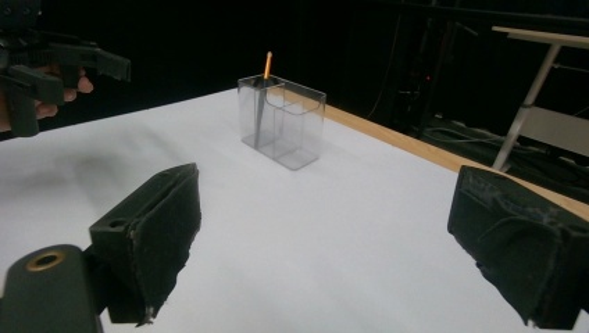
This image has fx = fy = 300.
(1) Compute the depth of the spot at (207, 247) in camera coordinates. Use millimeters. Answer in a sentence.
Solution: Its depth is about 307 millimetres.
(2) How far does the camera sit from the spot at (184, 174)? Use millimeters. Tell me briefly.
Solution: Roughly 84 millimetres.
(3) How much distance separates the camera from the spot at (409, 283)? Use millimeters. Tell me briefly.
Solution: Somewhere near 281 millimetres.
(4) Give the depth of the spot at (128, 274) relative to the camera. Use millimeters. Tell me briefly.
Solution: 63 millimetres, roughly.
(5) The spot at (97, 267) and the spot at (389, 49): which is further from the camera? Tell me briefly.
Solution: The spot at (389, 49), I'd say.
